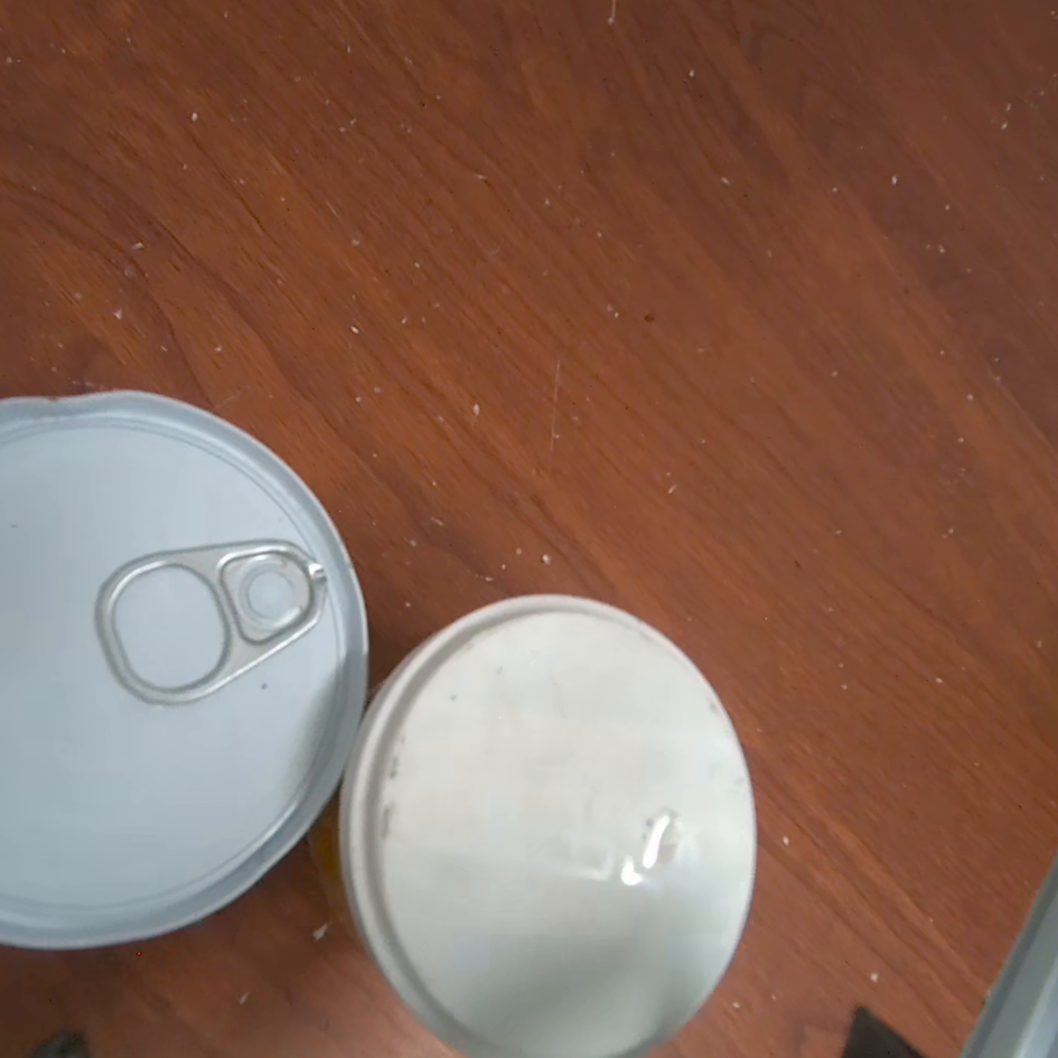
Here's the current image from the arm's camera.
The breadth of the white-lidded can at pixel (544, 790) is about 6 centimetres.
